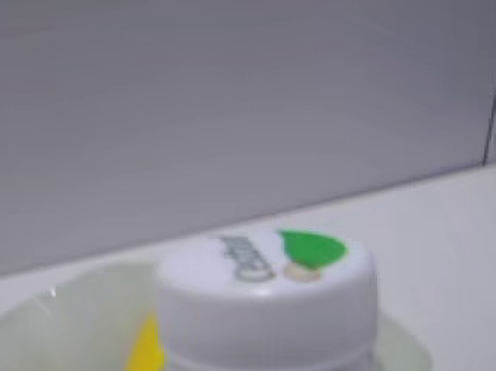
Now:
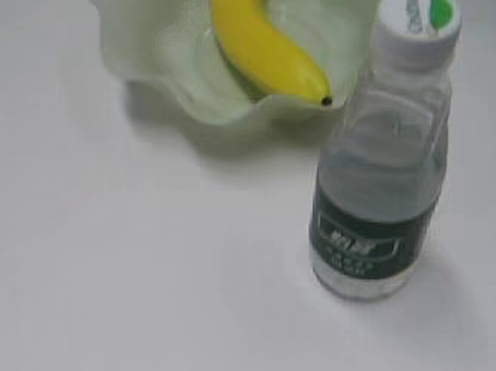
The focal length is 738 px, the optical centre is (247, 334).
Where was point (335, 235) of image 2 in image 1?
out of view
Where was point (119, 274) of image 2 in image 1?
out of view
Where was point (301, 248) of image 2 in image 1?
out of view
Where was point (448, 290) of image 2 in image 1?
out of view
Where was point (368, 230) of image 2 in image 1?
out of view
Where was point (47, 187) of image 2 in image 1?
out of view
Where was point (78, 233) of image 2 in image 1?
out of view
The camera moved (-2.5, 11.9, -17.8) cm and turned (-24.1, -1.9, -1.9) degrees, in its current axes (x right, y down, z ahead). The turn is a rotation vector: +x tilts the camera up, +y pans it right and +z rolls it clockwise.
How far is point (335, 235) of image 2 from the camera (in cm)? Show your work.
In image 1: out of view, so can't triangulate
Estimated depth ≈ 33.8 cm
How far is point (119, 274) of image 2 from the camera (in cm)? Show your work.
In image 1: out of view, so can't triangulate
Estimated depth ≈ 41.0 cm
